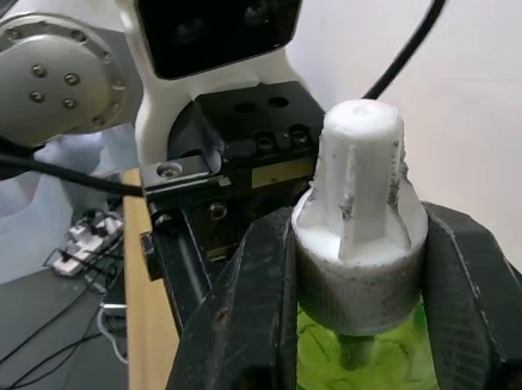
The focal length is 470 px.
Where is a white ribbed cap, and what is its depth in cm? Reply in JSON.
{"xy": [360, 222], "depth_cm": 8.1}
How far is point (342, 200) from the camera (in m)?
0.081
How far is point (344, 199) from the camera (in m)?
0.080
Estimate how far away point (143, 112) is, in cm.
15.2
